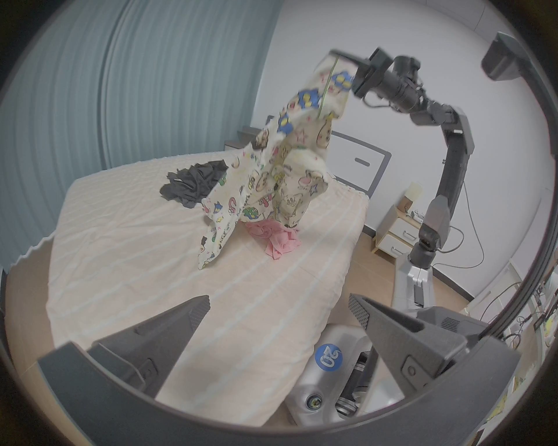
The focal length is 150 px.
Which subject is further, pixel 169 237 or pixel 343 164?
pixel 343 164

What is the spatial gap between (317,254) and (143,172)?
1.09 meters

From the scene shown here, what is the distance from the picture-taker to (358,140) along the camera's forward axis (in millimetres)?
1216

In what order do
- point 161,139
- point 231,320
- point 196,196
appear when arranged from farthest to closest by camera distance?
point 161,139 → point 196,196 → point 231,320

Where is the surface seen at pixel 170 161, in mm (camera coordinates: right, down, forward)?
(-810, -468, 935)

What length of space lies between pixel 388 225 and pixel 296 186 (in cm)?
137.4

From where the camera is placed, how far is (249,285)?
35.9 cm

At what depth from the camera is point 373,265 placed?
3.767 feet

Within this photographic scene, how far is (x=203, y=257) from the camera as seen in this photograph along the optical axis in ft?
1.23

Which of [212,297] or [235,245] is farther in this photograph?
[235,245]

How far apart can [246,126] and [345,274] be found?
215.5 cm

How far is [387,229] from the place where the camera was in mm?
1215

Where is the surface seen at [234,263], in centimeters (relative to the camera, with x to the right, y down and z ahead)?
(-12.2, 11.4, 40.3)

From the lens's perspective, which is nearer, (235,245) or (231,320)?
(231,320)

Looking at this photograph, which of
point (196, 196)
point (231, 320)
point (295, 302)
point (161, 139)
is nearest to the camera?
point (231, 320)

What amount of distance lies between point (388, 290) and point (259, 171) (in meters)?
1.31

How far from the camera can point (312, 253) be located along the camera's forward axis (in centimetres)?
51.6

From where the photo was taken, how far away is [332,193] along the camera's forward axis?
105.4 cm

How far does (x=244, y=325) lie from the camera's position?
0.28 meters

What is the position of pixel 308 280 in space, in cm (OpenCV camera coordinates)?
(8.9, 16.8, 41.6)

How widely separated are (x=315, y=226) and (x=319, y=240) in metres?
0.09

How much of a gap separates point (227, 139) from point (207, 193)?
1.55m

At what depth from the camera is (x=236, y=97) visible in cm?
146.7
